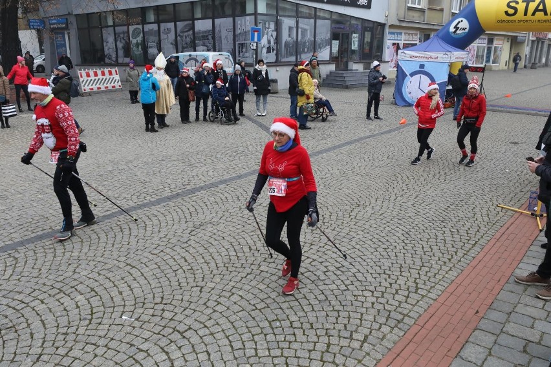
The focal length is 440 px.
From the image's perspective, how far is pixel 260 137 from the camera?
38.0ft

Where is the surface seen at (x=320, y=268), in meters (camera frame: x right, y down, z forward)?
(0.50, 0.95, 4.94)

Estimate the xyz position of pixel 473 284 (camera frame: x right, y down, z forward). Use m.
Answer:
(2.07, 1.06, 4.64)

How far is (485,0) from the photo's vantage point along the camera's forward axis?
14.9 meters

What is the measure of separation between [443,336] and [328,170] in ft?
16.5

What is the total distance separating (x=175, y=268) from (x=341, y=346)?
6.93 ft

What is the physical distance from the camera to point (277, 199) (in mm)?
4234

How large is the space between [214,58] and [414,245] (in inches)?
628

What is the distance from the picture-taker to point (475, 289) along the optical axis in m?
4.55

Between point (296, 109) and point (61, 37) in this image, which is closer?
point (296, 109)

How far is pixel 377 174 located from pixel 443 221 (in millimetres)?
2297

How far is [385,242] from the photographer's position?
18.2ft

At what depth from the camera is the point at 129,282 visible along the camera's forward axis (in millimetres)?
4645

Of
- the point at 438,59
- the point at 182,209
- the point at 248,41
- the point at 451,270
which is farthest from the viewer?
the point at 248,41

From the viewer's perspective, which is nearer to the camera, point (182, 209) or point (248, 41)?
point (182, 209)

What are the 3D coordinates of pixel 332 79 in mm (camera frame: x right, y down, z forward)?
(3272, -5934, 25312)

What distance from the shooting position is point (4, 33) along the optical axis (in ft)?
57.8

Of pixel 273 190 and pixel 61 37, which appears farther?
pixel 61 37

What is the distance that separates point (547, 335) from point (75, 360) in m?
3.93

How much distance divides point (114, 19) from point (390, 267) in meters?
27.2

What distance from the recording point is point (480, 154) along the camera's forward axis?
32.7 ft

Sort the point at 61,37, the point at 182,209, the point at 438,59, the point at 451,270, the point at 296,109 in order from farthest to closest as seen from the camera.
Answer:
the point at 61,37 > the point at 438,59 > the point at 296,109 > the point at 182,209 > the point at 451,270

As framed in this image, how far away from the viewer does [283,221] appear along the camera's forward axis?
4.35m
